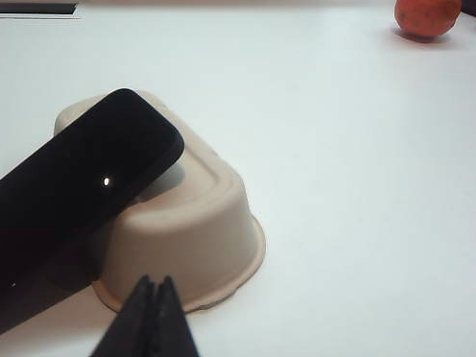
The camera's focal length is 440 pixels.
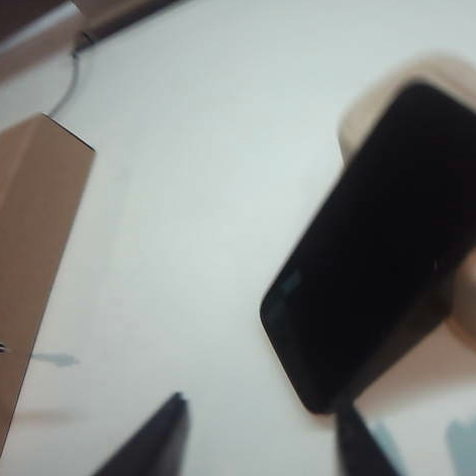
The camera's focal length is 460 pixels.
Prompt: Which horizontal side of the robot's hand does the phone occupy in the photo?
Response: Right.

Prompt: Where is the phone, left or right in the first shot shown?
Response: Left.

